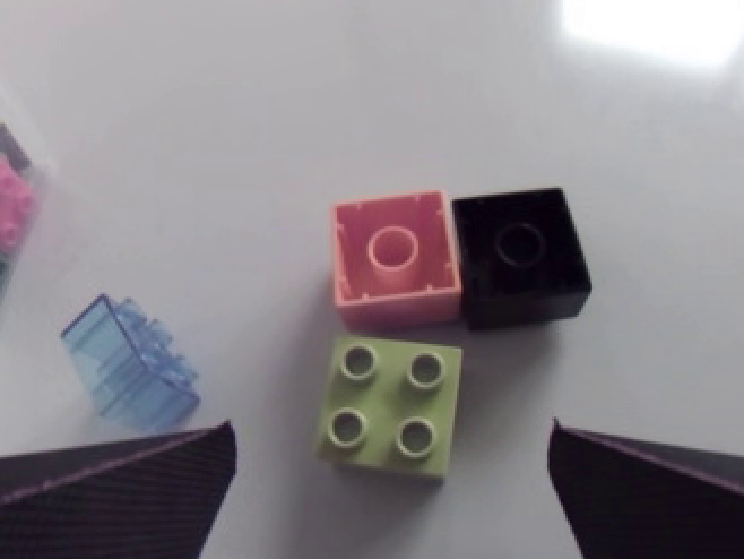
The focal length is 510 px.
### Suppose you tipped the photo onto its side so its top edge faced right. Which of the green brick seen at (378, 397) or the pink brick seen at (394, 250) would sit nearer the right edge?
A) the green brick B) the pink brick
B

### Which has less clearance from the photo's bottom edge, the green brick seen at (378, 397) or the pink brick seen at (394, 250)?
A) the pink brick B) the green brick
B

